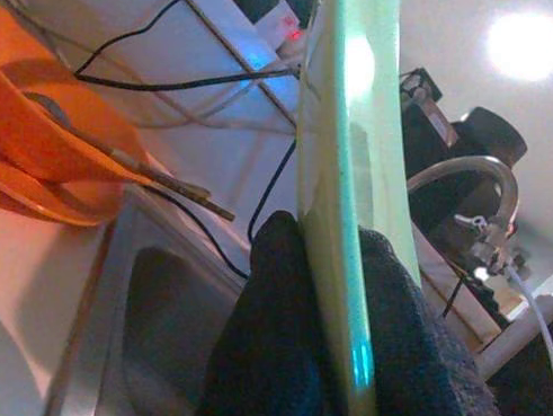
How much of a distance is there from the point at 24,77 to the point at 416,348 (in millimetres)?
411

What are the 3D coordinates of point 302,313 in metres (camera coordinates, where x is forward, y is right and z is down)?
(0.065, 0.004, 0.015)

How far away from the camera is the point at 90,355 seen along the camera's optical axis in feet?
0.785

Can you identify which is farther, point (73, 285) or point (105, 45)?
point (105, 45)

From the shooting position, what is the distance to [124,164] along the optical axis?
34.2cm

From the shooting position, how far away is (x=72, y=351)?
0.756 ft

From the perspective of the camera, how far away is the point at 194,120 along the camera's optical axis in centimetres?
56.0

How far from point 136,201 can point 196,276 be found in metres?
0.108

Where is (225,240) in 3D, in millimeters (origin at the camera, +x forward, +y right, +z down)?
(611, -68, 45)

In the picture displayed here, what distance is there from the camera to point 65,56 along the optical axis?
0.486 meters

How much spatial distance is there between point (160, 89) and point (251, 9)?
165 mm

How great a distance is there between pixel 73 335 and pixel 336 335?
0.716ft

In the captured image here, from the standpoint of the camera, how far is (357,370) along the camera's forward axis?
59 mm

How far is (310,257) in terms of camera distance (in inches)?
3.02

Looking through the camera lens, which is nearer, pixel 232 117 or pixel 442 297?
pixel 232 117

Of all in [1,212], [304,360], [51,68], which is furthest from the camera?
[51,68]

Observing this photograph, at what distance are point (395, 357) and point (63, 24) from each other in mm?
533

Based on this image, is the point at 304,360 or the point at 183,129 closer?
the point at 304,360

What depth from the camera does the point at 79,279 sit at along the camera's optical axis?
28.7cm

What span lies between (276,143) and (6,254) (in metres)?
0.384

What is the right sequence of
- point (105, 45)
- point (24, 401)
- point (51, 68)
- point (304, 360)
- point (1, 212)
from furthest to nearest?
1. point (105, 45)
2. point (51, 68)
3. point (1, 212)
4. point (24, 401)
5. point (304, 360)

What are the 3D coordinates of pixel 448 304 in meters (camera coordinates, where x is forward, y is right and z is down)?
(0.654, 0.251, 0.142)

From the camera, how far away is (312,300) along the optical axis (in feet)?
0.229
